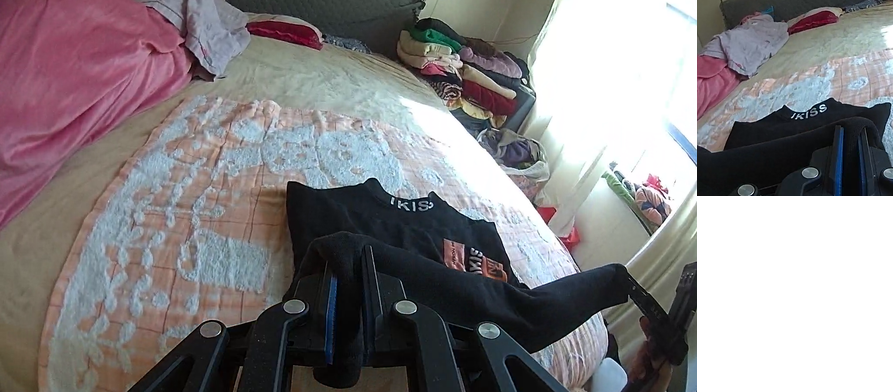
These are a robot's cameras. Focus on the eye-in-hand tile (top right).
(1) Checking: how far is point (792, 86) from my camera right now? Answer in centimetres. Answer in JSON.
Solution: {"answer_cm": 70.1}
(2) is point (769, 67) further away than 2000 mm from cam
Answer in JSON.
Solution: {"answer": false}
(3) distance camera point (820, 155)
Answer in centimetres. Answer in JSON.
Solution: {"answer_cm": 9.4}
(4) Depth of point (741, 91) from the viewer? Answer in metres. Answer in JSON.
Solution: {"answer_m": 0.886}
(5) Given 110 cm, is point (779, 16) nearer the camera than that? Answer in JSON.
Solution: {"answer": false}
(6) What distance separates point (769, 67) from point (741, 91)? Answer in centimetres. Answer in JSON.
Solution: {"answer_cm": 24.8}
